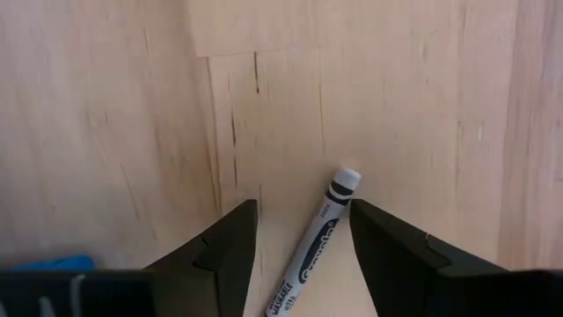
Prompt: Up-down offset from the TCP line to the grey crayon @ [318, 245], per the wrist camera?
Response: 1.3 cm down

